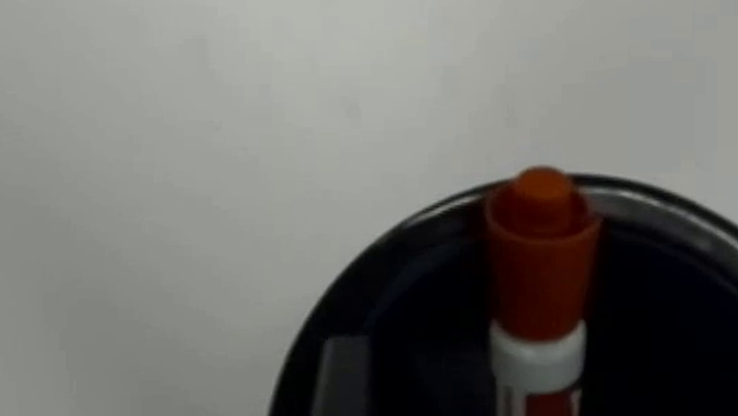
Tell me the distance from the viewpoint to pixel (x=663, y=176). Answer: Pixel (x=663, y=176) sits about 27.1cm away.
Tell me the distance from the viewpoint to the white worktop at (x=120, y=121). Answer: The white worktop at (x=120, y=121) sits about 27.2cm away.
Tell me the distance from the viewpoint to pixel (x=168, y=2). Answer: Pixel (x=168, y=2) sits about 28.0cm away.
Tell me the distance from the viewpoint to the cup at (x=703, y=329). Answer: The cup at (x=703, y=329) sits about 18.7cm away.
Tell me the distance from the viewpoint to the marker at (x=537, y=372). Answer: The marker at (x=537, y=372) sits about 16.9cm away.
